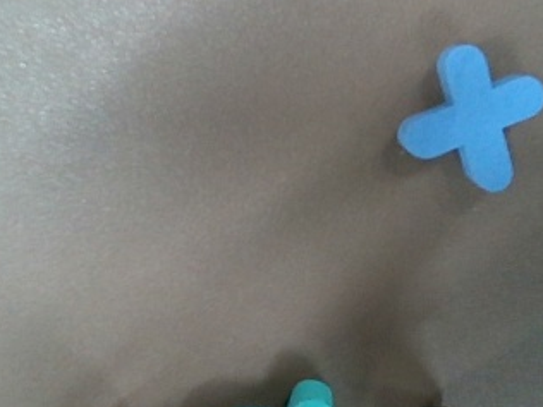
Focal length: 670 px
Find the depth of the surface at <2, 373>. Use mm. 147 mm.
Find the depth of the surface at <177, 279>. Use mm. 143 mm.
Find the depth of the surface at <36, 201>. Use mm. 139 mm.
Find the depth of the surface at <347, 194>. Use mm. 140 mm.
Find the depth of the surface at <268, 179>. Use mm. 139 mm.
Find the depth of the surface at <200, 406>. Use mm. 149 mm.
